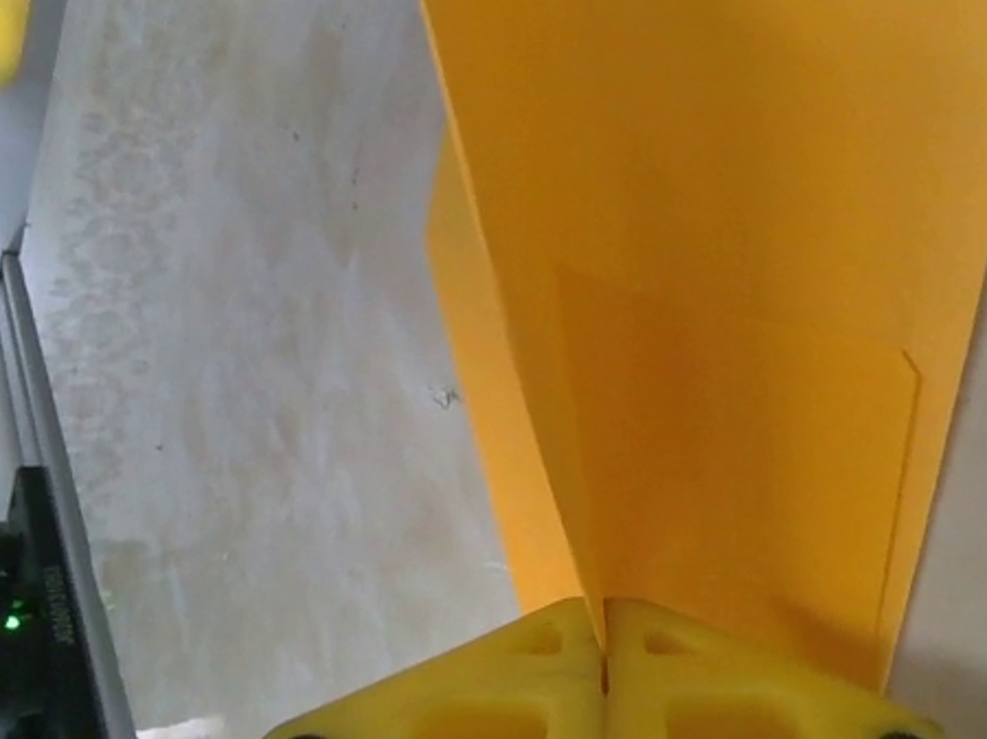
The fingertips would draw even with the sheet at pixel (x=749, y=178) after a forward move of 0.030 metres.
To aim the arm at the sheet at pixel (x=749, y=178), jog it 0.018 metres to the right and 0.043 metres up.
